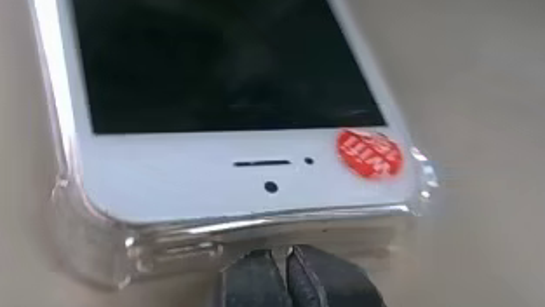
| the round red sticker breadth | 0.4 inches |
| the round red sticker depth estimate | 4.5 inches |
